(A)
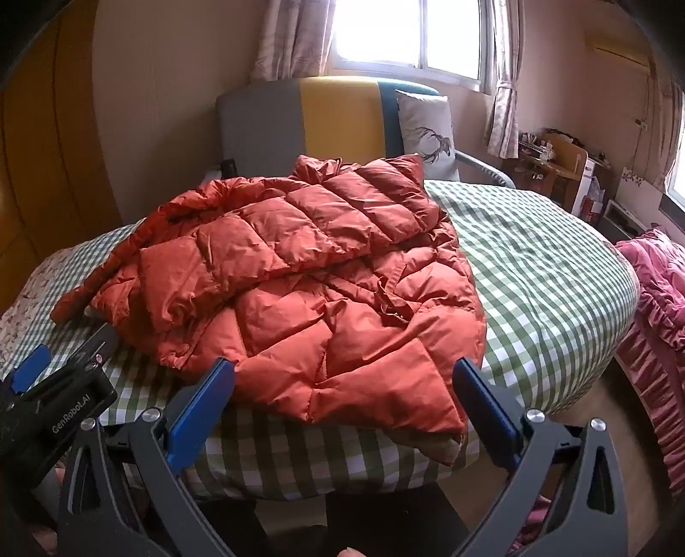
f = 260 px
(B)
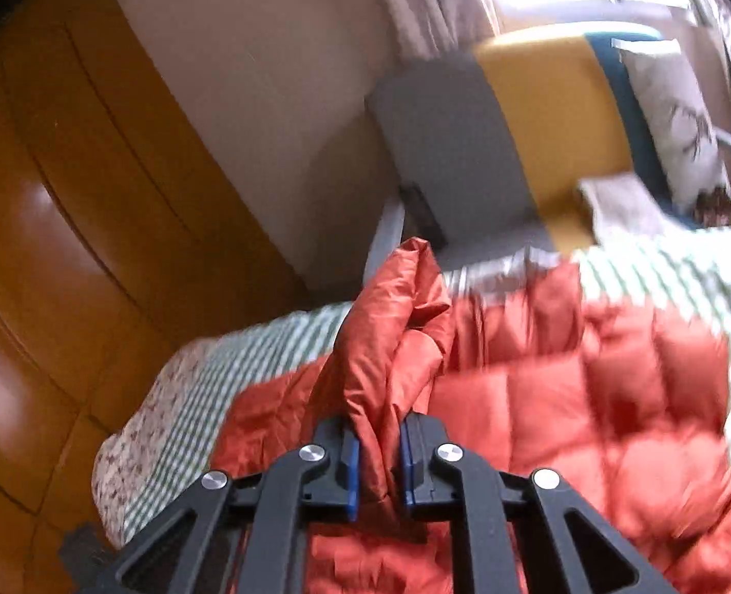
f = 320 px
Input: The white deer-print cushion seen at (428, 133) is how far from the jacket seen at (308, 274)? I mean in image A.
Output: 1.122 m
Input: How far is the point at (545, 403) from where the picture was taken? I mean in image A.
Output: 0.222 m
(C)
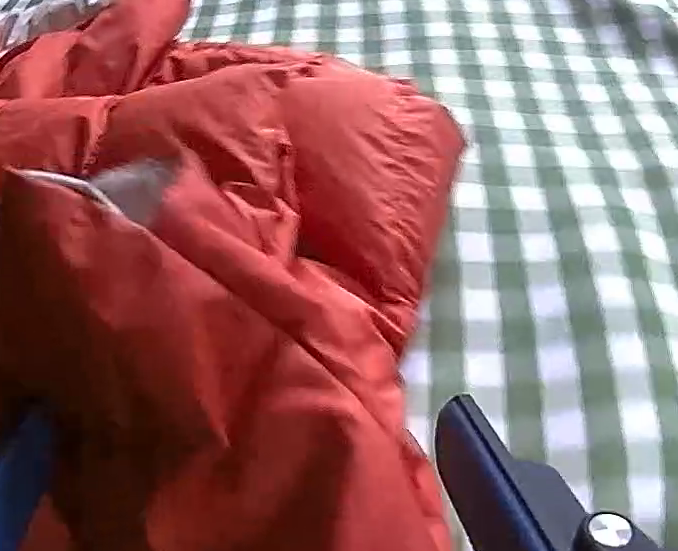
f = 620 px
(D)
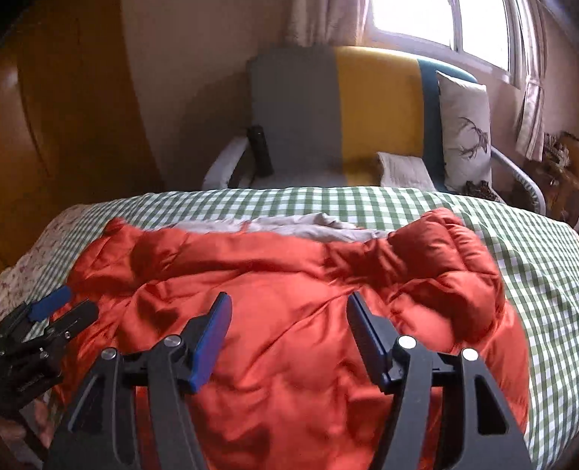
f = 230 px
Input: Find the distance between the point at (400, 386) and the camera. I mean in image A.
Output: 0.173 m
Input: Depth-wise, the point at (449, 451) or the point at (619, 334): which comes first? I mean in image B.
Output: the point at (449, 451)
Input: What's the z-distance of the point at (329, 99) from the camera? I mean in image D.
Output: 0.831 m
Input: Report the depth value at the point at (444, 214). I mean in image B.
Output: 0.959 m
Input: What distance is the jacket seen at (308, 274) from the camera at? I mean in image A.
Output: 0.296 m
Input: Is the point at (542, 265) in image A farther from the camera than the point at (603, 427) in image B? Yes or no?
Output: yes
